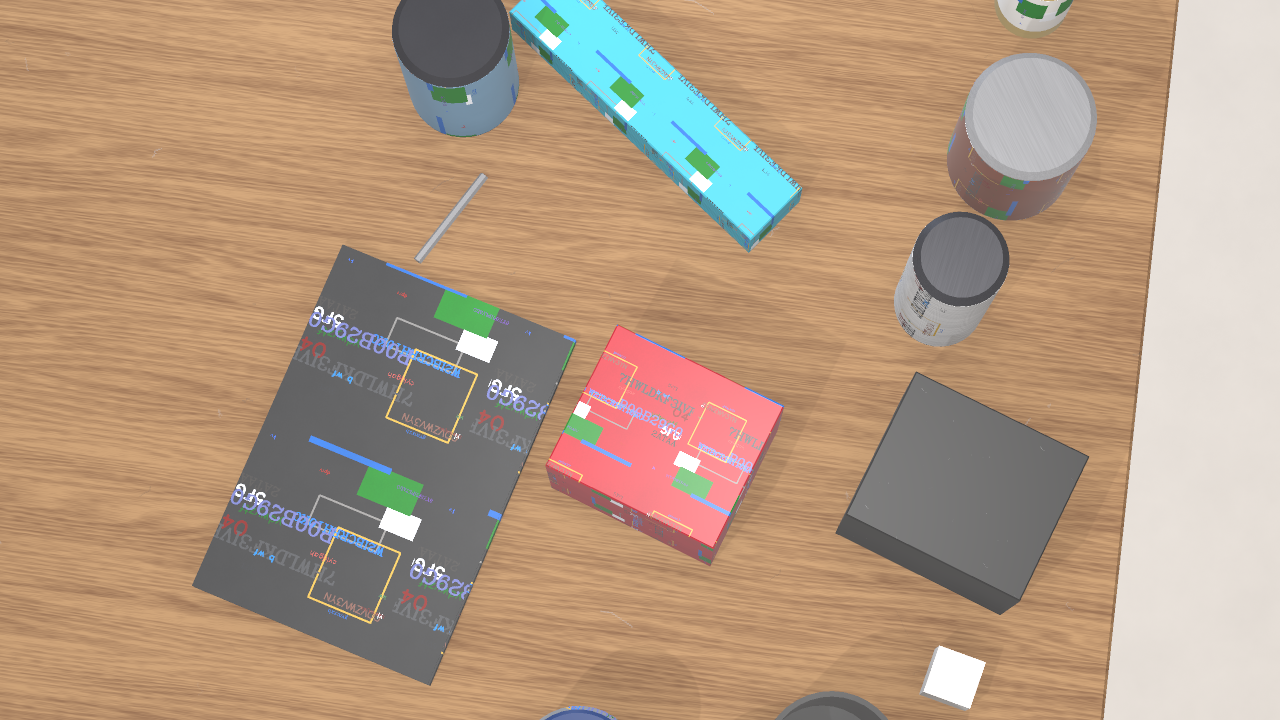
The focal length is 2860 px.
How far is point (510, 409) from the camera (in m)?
1.676
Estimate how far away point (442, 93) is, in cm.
161.3
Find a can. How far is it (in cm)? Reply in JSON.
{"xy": [1021, 136], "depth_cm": 160.0}
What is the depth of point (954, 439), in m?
1.588
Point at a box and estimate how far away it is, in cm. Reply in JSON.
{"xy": [962, 495], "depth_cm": 158.2}
